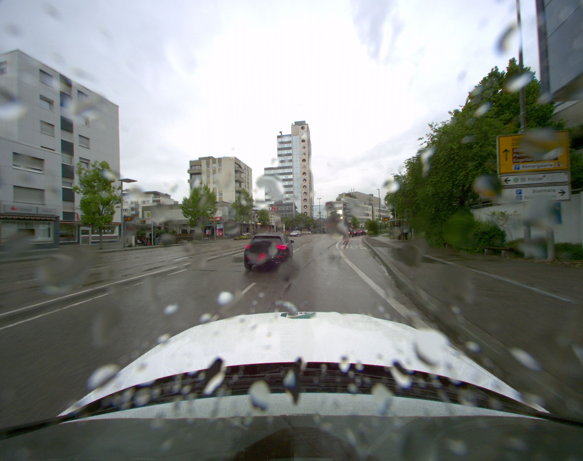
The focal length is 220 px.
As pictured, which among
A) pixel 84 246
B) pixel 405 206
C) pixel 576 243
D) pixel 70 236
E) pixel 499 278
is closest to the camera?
pixel 499 278

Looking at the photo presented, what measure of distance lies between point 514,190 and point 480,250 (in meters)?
4.68

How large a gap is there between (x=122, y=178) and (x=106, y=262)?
12034 mm

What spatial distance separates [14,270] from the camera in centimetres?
853

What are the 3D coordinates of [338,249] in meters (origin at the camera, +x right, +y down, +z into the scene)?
(3.50, 1.58, 17.68)

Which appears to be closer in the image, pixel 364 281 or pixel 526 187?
pixel 364 281

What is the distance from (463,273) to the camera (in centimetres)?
692

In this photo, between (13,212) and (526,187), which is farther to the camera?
(13,212)

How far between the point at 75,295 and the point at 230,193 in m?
62.8

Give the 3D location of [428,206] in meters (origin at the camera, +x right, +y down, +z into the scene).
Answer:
(10.23, -1.75, 16.78)

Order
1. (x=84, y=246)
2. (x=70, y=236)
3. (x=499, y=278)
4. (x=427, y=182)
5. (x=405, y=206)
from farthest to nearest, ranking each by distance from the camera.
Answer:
(x=70, y=236), (x=84, y=246), (x=405, y=206), (x=427, y=182), (x=499, y=278)

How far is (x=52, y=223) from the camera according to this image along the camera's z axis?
20.5 metres

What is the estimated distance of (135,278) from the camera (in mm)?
6790

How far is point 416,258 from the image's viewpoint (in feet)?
35.5

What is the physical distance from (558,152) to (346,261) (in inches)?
372

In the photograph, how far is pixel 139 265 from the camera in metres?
9.59

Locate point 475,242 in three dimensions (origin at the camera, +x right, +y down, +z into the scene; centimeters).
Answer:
(1040, 77, 1263)

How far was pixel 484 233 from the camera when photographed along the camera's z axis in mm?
12604

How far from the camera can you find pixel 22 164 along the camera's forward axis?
18.6 m

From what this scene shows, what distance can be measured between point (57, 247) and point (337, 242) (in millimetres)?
28083

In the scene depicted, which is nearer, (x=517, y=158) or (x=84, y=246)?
(x=517, y=158)

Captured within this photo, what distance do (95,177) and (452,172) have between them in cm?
2995

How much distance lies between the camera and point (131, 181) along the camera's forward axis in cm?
1984
